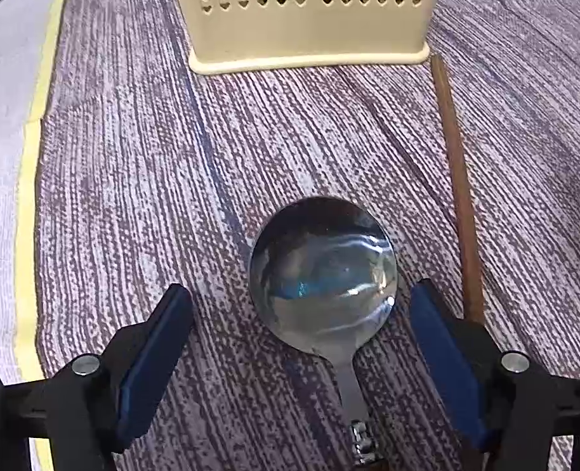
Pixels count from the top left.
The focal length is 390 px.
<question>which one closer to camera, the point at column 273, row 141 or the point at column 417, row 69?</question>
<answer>The point at column 273, row 141.</answer>
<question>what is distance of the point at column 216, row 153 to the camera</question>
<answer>15.9 centimetres.</answer>
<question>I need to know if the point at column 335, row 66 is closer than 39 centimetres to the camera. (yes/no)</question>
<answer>Yes.</answer>
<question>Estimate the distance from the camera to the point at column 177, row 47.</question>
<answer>20.2 centimetres.</answer>
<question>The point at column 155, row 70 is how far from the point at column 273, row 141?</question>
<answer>9.0 centimetres.</answer>
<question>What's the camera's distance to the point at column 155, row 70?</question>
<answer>19.2 centimetres.</answer>
